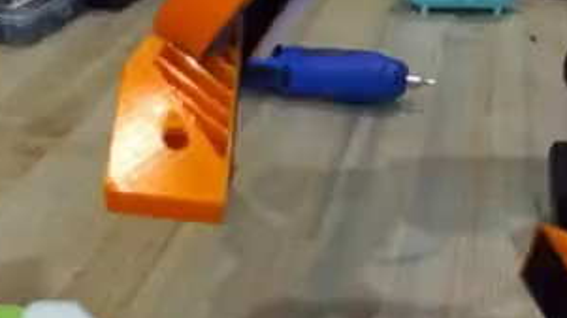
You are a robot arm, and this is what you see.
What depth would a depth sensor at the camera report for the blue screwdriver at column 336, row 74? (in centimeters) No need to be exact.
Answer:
about 61 centimeters
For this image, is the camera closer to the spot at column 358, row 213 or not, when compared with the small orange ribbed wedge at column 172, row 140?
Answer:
no
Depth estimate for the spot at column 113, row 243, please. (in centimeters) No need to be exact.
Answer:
about 45 centimeters
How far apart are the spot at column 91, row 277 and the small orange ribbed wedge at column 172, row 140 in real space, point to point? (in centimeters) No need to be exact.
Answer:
about 24 centimeters
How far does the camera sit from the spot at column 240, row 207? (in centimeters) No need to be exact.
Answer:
about 49 centimeters
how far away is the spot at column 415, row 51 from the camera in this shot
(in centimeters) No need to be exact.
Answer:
about 75 centimeters
